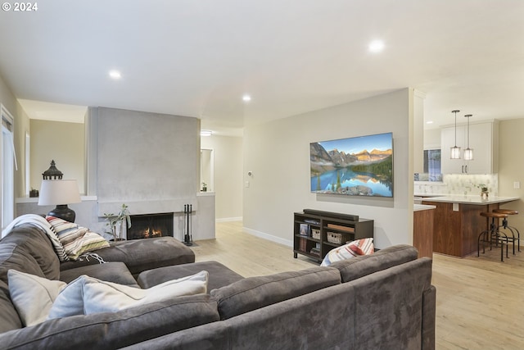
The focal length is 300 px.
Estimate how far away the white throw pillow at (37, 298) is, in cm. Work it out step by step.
Edges: (8, 285), (66, 285)
Actual size: about 26.1 cm
Size in the image = 66 - 8 = 58 px
Depth = focal length * actual size / size in the image = 300 * 26.1 / 58 = 135.0 cm
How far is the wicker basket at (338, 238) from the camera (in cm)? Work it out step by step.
Edges: (326, 237), (347, 241)
Actual size: about 30.1 cm
Size in the image = sqrt((347 - 326)^2 + (241 - 237)^2) = 21 px
Depth = focal length * actual size / size in the image = 300 * 30.1 / 21 = 430.0 cm
